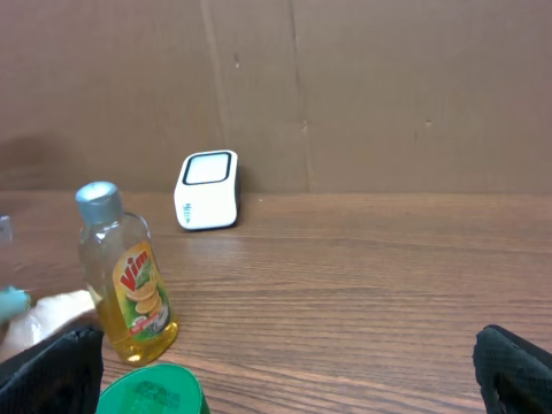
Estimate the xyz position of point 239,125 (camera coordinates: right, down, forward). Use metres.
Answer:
(-0.061, -0.139, 0.643)

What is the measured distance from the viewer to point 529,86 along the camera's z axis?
48.2 centimetres

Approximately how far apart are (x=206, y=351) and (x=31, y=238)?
1.434 ft

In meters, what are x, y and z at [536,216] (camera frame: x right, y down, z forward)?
(0.352, 0.013, 0.481)

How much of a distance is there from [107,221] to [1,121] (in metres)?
0.71

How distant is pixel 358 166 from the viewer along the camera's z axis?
23.90 inches

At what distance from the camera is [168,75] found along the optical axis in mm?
644

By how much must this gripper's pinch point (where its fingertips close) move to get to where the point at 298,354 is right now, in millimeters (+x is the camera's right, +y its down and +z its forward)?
(15, 96, 235)

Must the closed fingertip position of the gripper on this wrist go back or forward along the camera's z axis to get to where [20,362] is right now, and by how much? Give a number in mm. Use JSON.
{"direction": "back", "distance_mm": 22}

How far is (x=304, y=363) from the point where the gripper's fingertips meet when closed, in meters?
0.25

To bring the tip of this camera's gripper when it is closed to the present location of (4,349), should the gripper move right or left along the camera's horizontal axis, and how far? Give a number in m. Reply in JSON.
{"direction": "left", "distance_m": 0.241}

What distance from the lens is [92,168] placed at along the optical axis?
79.5cm

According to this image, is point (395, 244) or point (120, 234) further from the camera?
point (395, 244)

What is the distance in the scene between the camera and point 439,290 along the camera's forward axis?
378 millimetres

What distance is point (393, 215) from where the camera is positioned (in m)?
0.54

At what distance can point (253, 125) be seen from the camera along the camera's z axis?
63.5cm

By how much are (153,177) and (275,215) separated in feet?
0.99

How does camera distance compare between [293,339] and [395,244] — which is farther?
[395,244]

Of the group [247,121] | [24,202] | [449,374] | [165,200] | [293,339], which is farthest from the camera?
[24,202]

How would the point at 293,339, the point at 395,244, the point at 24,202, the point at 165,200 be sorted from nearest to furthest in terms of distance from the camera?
the point at 293,339 < the point at 395,244 < the point at 165,200 < the point at 24,202

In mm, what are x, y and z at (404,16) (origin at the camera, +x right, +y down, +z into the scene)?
(175, -259, 495)

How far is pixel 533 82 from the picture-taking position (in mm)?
478

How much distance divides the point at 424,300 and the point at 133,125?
0.60 metres

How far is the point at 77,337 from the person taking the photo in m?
0.09

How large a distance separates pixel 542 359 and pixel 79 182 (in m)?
0.90

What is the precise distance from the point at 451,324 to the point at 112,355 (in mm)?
318

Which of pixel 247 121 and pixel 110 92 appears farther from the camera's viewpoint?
pixel 110 92
